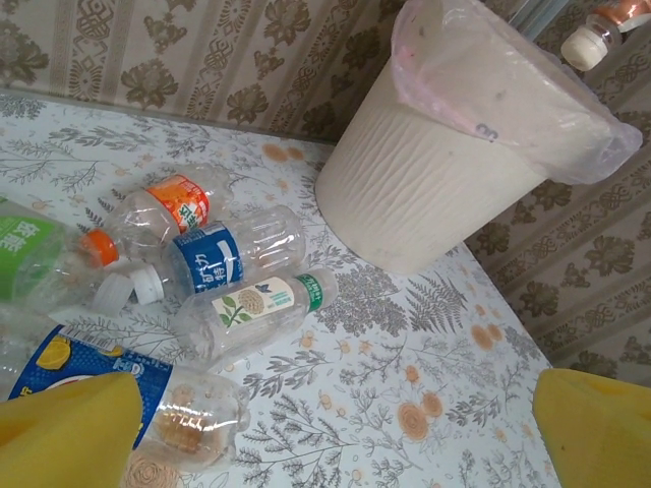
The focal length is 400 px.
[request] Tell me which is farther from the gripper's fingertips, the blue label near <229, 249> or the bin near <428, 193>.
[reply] bin
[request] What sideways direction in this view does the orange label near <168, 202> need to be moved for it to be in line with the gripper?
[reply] right
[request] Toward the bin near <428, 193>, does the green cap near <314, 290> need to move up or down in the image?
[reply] up
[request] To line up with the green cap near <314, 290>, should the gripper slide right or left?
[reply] left
